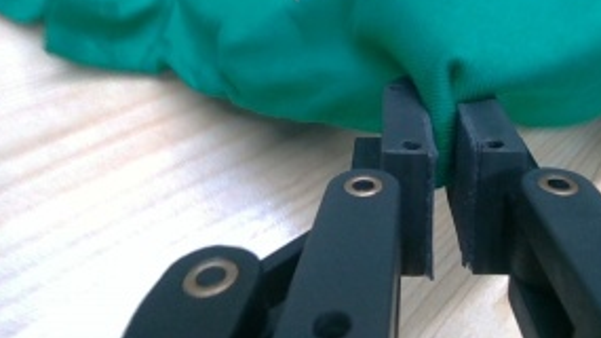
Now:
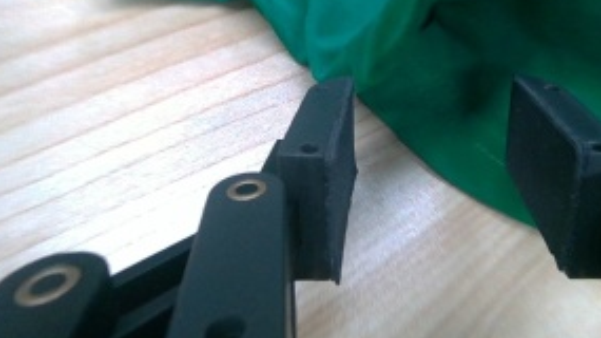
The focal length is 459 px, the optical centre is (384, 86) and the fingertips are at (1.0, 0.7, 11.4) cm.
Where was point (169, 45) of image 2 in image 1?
[113, 113]
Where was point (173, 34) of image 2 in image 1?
[115, 104]
